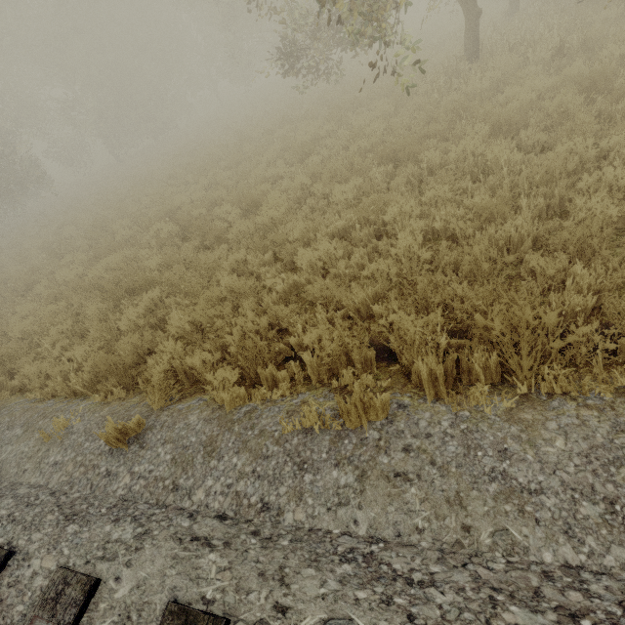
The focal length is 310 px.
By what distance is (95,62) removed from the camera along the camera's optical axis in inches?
974

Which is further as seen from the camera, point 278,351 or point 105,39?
point 105,39

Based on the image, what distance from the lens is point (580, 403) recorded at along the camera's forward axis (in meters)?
2.35

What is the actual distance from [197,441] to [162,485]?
47cm

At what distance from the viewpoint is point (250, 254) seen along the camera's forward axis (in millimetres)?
6438

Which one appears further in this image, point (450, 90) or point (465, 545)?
point (450, 90)

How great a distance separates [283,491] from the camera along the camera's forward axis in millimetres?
2541

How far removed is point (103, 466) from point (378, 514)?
3063mm

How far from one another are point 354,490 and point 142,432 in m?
2.62

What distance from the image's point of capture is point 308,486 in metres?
2.50

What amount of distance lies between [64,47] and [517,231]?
3388 cm

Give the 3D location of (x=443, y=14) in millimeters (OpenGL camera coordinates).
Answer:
(8590, 19511, -20438)

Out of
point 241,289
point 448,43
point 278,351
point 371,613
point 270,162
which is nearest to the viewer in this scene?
point 371,613

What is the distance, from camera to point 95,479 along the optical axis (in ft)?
11.0

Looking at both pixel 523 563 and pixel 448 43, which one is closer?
pixel 523 563

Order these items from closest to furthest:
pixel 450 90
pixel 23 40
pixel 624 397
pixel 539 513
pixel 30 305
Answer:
pixel 539 513, pixel 624 397, pixel 450 90, pixel 30 305, pixel 23 40

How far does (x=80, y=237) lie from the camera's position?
13.4 metres

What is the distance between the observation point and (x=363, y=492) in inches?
91.5

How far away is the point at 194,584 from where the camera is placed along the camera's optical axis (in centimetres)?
217

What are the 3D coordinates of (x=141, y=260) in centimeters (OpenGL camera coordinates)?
(-463, 141, -844)

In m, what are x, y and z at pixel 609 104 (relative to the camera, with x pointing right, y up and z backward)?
(4.96, 3.46, -5.21)

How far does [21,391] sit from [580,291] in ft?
30.5

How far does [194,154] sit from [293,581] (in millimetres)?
19070
